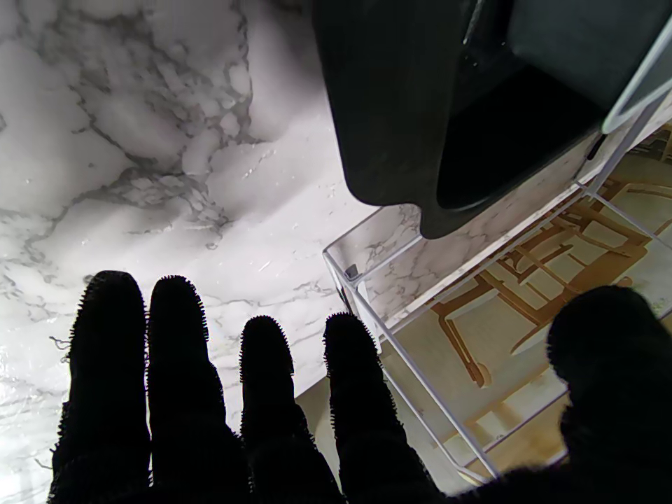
Between the spot at (398, 24) and the spot at (185, 138), the one that comes first in depth is the spot at (398, 24).
Checking the spot at (469, 346) against the spot at (289, 109), the farther from the camera turns out to be the spot at (469, 346).
The z-distance from the camera to the spot at (613, 141) is 500 mm.
In this image, the depth of the spot at (415, 113) is roughly 114 mm.
The spot at (45, 325) sits 161 mm from the camera.
Between the spot at (398, 24) and the spot at (415, 113), the distance is 31 mm.
